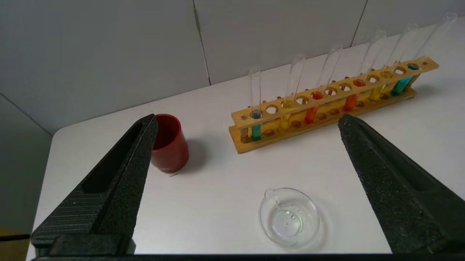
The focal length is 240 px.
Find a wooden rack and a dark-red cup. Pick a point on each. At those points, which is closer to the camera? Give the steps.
Wooden rack: at (330, 112), depth ≈ 49.5 cm
Dark-red cup: at (170, 151), depth ≈ 40.0 cm
Compare the depths: 40.0 < 49.5
Closer: dark-red cup
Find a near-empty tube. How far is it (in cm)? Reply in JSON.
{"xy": [333, 55], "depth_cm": 35.0}
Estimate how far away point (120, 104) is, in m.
0.570
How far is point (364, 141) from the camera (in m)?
0.100
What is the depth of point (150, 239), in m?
0.384
